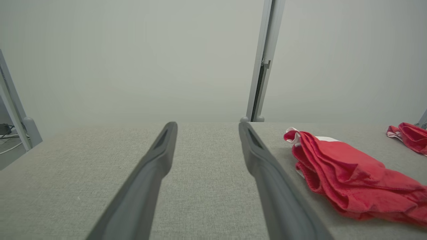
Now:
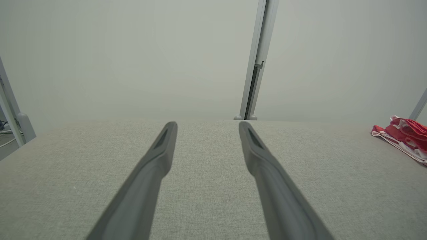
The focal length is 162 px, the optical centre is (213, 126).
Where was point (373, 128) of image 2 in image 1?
[389, 129]
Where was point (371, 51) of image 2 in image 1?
[382, 48]
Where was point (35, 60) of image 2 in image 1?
[40, 64]
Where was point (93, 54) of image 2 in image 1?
[97, 57]
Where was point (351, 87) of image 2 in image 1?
[362, 86]
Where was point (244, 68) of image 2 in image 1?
[250, 68]
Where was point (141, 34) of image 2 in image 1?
[146, 35]
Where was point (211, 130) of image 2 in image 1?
[219, 133]
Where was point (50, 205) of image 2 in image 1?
[53, 218]
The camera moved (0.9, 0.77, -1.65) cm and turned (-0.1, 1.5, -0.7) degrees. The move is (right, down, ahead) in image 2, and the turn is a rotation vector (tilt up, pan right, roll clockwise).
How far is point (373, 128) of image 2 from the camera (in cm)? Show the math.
Same point in image 1: (389, 129)
Lens distortion: too large to triangulate
Estimated depth ≈ 48.3 cm
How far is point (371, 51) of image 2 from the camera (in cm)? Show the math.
Same point in image 1: (382, 48)
Lens distortion: too large to triangulate
Estimated depth ≈ 73.5 cm
